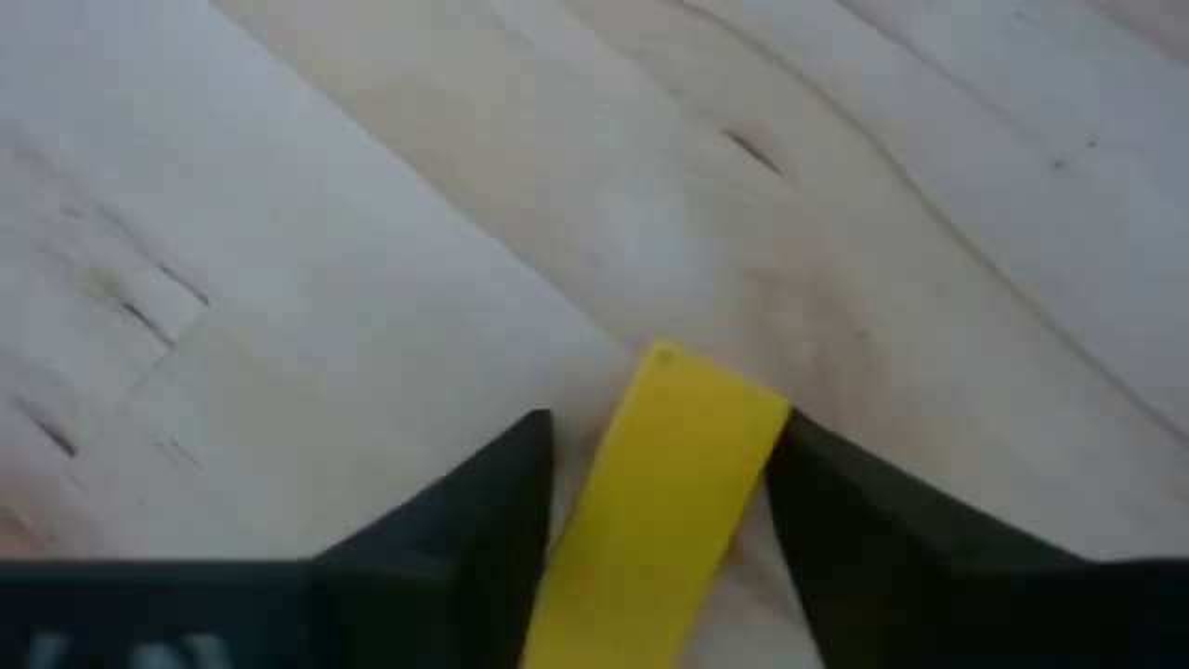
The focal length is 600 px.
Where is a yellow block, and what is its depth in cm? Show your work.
Position in the image: (699, 419)
Opposite edges: (580, 497), (717, 560)
Apparent span = √((717 - 580)² + (560 - 497)²) = 151 px
Physical span ≈ 2.1 cm
Distance from the camera = focal length × physical span / apparent span = 600 × 2.1 / 151 = 8.3 cm
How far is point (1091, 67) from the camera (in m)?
0.09
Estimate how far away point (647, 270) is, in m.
0.09
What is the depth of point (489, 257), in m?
0.09
